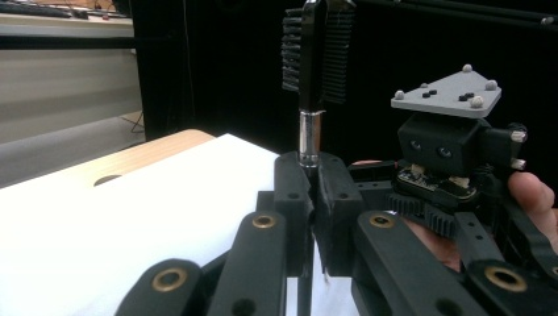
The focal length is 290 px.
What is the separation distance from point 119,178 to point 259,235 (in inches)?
16.38

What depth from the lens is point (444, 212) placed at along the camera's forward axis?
0.561ft

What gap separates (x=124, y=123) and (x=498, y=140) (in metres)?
2.054

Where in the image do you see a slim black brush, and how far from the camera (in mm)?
(315, 53), 83 mm

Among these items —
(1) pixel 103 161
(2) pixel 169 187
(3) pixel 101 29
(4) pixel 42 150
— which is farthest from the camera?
(4) pixel 42 150

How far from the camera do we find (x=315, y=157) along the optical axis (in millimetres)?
97

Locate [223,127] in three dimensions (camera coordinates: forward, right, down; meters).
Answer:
(1.411, -0.279, -0.153)

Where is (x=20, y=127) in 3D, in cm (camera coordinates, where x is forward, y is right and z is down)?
(120.3, -110.0, -13.2)

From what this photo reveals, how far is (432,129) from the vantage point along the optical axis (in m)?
0.173

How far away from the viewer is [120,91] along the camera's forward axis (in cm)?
156.0

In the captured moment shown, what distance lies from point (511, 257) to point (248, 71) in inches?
47.30

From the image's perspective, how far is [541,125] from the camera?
80.0 centimetres

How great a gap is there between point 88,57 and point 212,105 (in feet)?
2.045

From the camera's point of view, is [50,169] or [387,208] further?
[50,169]

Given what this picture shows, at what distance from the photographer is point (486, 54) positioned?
819 millimetres

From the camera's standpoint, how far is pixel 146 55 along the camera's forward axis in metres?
1.192

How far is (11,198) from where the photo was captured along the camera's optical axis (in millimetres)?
369

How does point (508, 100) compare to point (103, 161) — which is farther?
point (508, 100)
